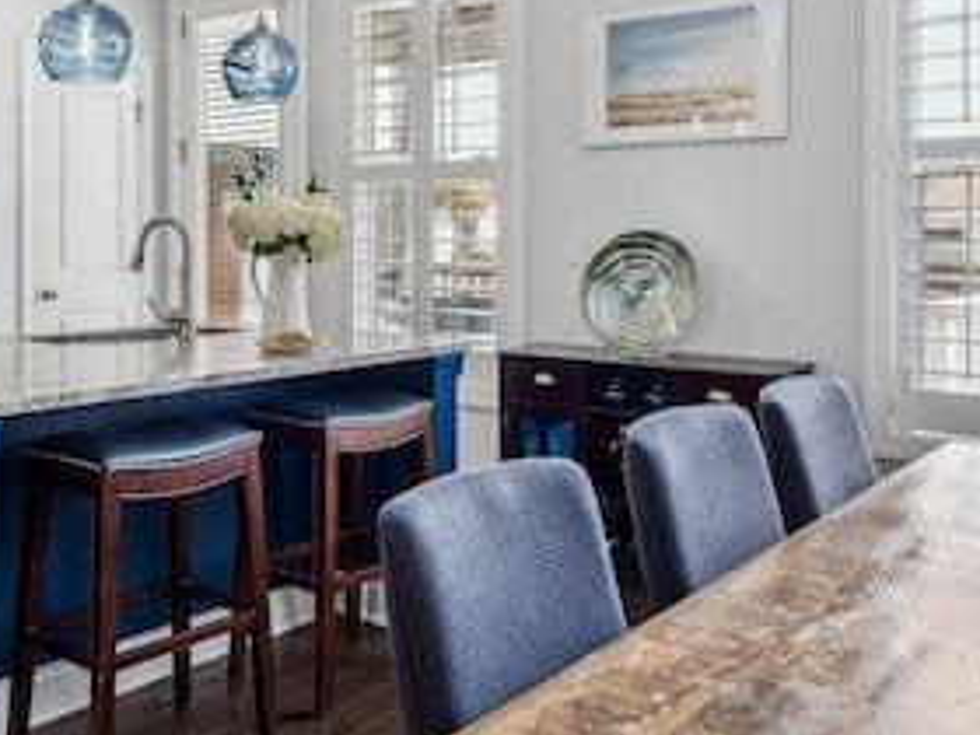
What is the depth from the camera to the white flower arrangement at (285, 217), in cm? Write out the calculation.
Edge pixels: (226, 222), (344, 222)
True size across the view ≈ 31.7 cm
Size in pixels = 344 - 226 = 118 px
Focal length ≈ 1190 px
Distance from the camera = focal length · true size / size in pixels = 1190 · 31.7 / 118 = 319.7 cm
